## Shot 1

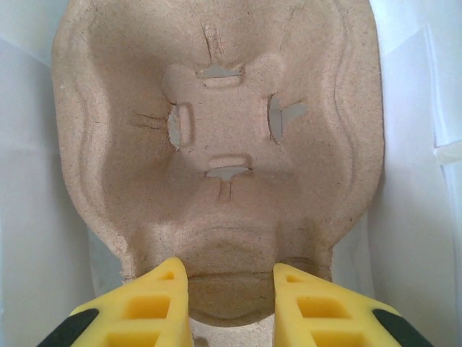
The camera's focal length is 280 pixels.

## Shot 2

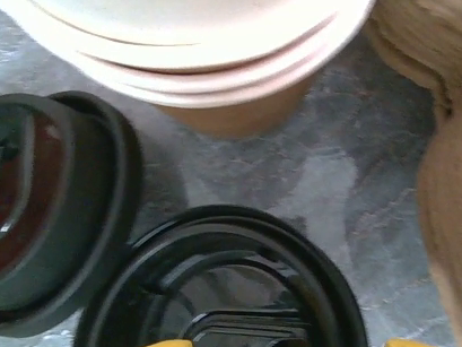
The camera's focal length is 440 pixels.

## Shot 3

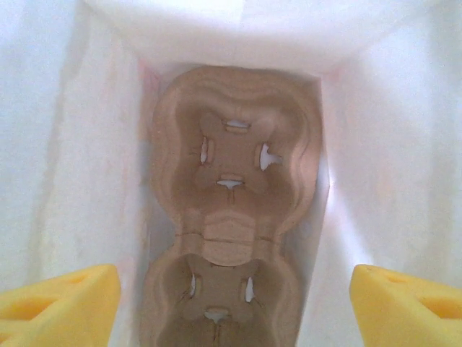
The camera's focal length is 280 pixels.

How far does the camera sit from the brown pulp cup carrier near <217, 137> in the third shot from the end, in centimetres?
roughly 11.9 centimeters
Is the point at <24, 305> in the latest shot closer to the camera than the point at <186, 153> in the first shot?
yes
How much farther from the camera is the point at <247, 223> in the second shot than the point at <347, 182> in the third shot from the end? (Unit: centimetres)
6.4 centimeters
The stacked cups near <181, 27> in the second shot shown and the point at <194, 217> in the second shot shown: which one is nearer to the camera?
the stacked cups near <181, 27> in the second shot shown
